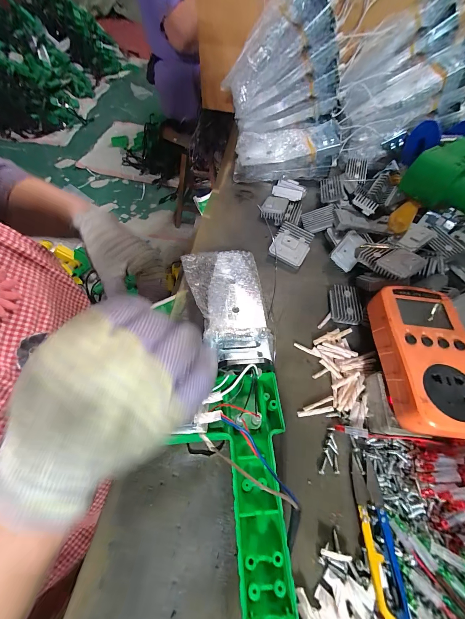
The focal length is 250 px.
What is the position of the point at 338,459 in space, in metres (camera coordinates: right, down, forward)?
(0.094, 0.133, 0.223)

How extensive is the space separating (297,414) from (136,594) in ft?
0.570

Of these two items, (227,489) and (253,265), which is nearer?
(227,489)

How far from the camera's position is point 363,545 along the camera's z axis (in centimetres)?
19.3

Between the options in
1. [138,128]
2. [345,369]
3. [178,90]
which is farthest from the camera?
[138,128]

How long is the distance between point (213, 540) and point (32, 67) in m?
2.409

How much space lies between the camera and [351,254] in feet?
1.022

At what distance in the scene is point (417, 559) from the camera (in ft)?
0.602

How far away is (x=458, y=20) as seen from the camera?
1.172ft

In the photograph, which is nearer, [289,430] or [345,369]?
[289,430]

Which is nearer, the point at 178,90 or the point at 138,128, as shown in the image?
the point at 178,90

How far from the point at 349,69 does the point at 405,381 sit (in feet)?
1.666

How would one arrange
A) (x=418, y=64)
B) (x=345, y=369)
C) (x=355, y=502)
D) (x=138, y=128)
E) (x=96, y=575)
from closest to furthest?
(x=96, y=575)
(x=355, y=502)
(x=345, y=369)
(x=418, y=64)
(x=138, y=128)

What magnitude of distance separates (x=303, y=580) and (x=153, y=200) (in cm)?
161.0

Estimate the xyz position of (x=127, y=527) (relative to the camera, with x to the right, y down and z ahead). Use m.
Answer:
(-0.080, 0.167, 0.193)

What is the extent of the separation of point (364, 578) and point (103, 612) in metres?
0.184

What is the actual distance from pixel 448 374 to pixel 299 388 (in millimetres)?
120

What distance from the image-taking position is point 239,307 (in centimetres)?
26.9

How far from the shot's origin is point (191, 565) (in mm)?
185

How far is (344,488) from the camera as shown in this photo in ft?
0.697

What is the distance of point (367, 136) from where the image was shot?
1.306ft

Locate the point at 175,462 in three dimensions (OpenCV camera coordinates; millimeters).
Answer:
(-48, 130, 213)

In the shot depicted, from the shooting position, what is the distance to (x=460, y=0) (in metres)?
0.344
